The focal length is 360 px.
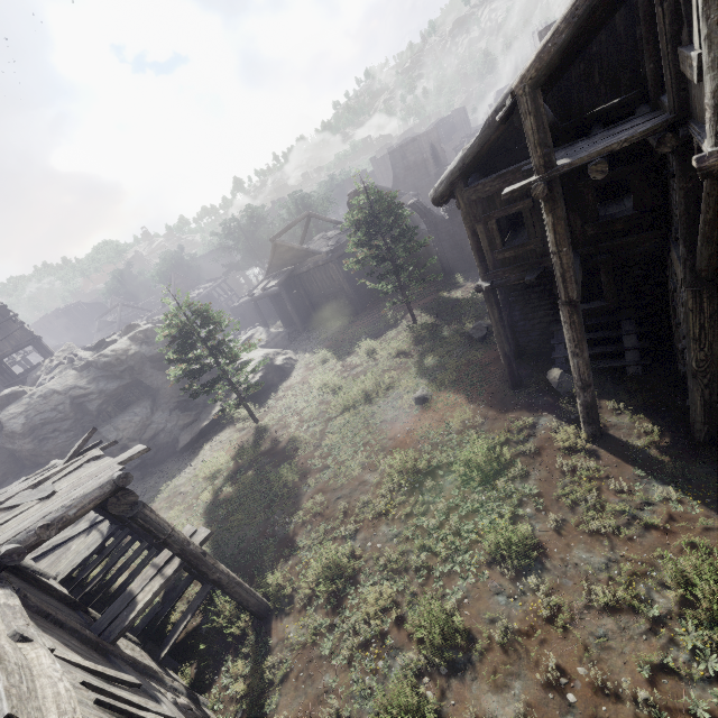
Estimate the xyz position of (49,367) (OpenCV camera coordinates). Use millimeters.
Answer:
(-21779, 593, 25297)

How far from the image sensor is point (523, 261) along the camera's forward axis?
1082cm

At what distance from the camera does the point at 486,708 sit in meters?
6.25

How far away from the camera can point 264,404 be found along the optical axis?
21672mm

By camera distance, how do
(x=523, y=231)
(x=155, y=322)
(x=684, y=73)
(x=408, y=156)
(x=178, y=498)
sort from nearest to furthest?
(x=684, y=73)
(x=523, y=231)
(x=178, y=498)
(x=155, y=322)
(x=408, y=156)

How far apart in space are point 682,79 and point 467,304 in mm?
15733

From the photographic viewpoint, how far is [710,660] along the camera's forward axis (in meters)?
5.55

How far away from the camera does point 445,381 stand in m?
15.4

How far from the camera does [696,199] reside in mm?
6246

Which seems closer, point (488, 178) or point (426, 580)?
point (426, 580)

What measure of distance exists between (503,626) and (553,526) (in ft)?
8.56

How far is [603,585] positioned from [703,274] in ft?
20.3

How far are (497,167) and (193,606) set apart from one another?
16.0 metres

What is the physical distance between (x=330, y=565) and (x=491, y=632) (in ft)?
14.5

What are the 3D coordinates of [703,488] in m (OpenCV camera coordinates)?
(7.53, 2.83, 7.83)

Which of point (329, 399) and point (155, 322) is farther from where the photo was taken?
point (155, 322)

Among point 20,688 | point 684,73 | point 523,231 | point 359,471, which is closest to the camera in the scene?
point 20,688

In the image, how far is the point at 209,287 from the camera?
49781 mm

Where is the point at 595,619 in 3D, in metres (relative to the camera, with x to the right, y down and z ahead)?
(4.38, 4.84, 6.66)

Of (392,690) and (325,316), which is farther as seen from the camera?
(325,316)

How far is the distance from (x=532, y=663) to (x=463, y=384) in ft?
32.0

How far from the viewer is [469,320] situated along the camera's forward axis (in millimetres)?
19641

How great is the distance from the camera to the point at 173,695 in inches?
273
